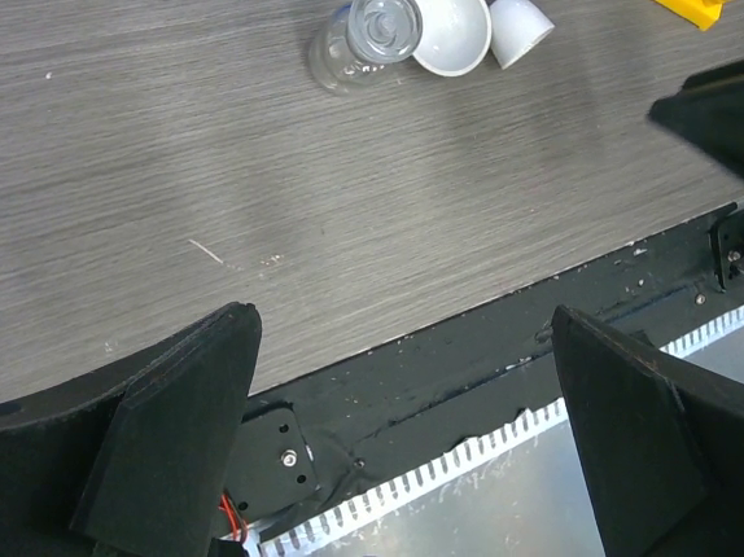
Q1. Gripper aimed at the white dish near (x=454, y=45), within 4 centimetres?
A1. no

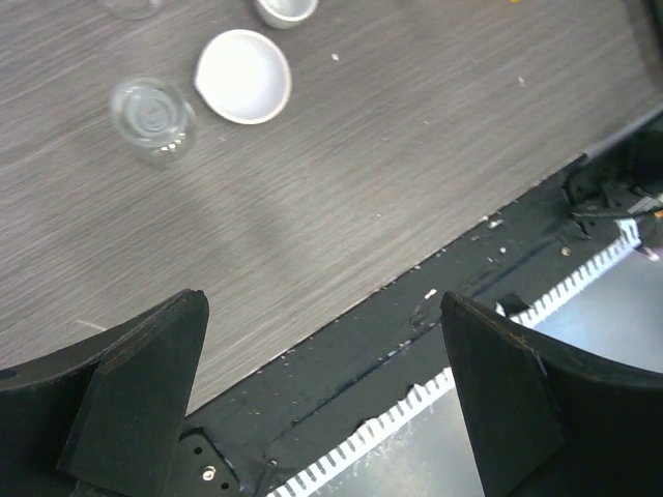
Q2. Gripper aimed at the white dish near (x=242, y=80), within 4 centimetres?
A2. no

